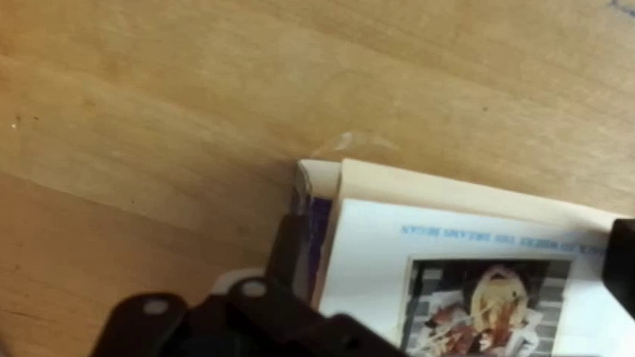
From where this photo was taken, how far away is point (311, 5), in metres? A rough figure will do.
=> 0.18
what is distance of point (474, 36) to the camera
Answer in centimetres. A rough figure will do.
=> 18
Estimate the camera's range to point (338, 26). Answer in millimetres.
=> 180
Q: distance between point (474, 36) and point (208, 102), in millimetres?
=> 93
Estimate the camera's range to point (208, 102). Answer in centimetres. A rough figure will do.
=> 20
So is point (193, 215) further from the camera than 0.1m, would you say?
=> Yes.
